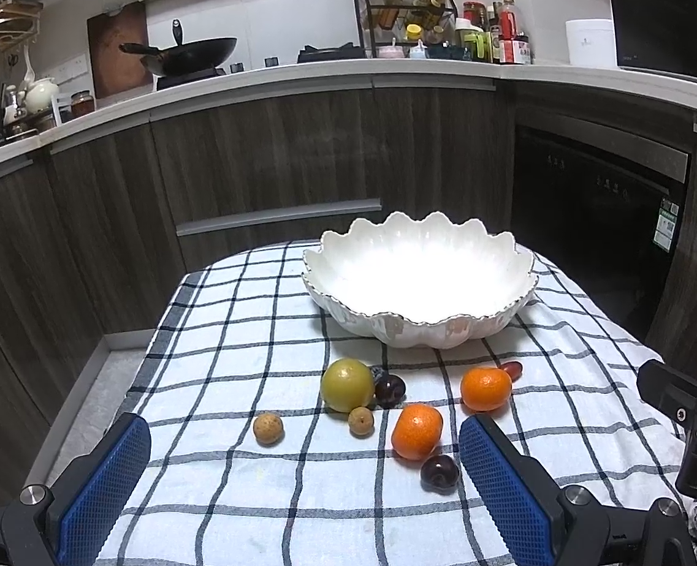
The distance of the green round fruit at (347, 385) from the checked cloth at (285, 536) is about 13.2cm.
The distance from the camera to the green round fruit at (347, 385) is 30.2cm.
Between point (359, 231) and the checked cloth at (285, 536), the lens is nearest to the checked cloth at (285, 536).
As for point (456, 29) and point (545, 288), the farther away is point (456, 29).
Looking through the camera, point (284, 27) is about 119.8cm away.
